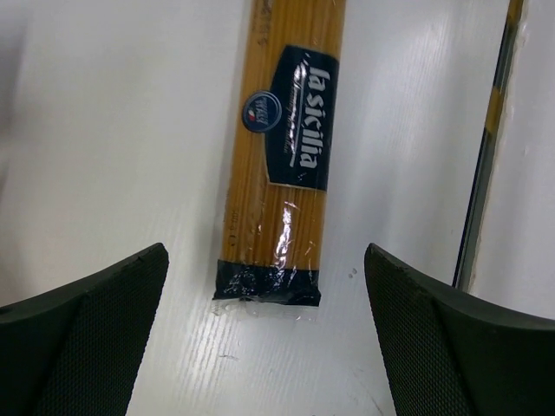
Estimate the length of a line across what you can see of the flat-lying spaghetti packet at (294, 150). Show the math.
Real size ≈ 7.2 cm
Endpoints: (234, 145), (330, 154)
Size in the image = sqrt((330 - 234)^2 + (154 - 145)^2) = 96 px
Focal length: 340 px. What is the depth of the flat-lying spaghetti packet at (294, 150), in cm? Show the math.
Distance from the camera = focal length * real size / size in the image = 340 * 7.2 / 96 = 25.5 cm
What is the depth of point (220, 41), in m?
0.277
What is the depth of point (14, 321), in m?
0.068
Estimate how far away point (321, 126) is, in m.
0.253
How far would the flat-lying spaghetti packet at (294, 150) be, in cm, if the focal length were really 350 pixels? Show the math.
Distance from the camera = focal length * real size / size in the image = 350 * 7.2 / 96 = 26.2 cm
